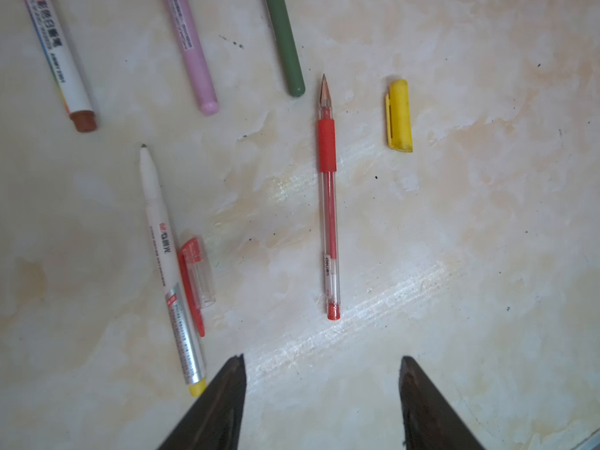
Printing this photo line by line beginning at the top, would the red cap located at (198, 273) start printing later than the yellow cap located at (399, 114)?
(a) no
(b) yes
(b)
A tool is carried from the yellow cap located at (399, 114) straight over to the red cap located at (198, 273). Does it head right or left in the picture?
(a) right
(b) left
(b)
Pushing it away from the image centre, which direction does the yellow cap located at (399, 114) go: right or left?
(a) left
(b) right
(b)
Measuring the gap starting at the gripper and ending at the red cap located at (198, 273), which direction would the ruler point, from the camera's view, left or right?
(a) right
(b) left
(b)
